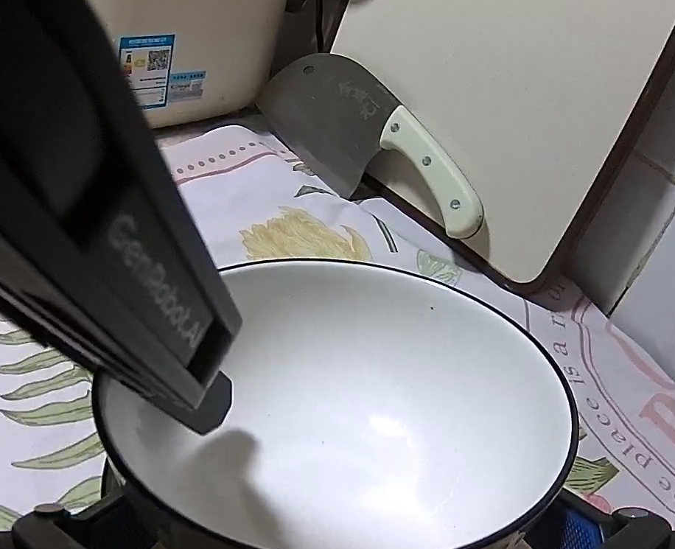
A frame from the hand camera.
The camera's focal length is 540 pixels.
Input: What's the camera's distance to the cutting board at x=533, y=53? Measure in cm.
Output: 34.1cm
Input: The rice cooker at x=172, y=9: more than 70cm from the lens or not? True or false?
Output: false
Input: nearer the camera? the surface at x=531, y=423 or the cleaver at x=348, y=119
Output: the surface at x=531, y=423
